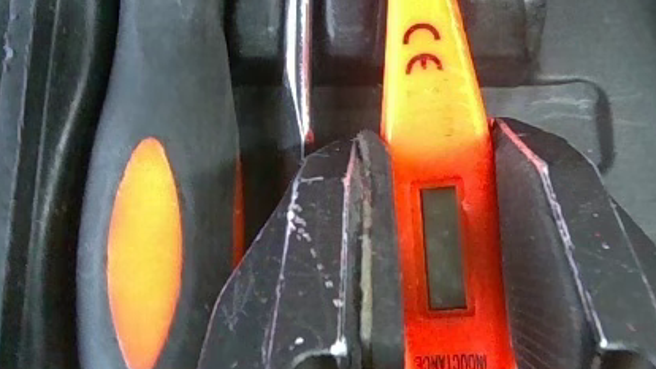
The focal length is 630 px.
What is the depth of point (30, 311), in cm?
9.1
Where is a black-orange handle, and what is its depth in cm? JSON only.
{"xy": [157, 217], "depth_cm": 9.2}
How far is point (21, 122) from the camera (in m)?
0.092
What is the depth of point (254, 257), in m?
0.067
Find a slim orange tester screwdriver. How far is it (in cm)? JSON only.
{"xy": [422, 106], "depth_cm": 9.6}
